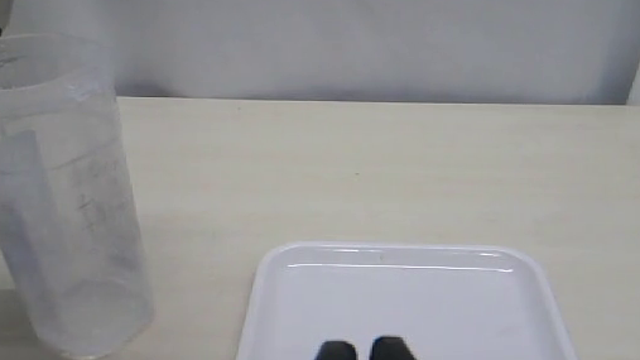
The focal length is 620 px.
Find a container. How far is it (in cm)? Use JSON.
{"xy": [58, 200], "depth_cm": 30.7}
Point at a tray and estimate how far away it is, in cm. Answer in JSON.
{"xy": [443, 289], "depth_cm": 42.7}
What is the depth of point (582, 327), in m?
0.40
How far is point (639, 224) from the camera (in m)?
0.50
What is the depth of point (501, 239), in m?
0.48
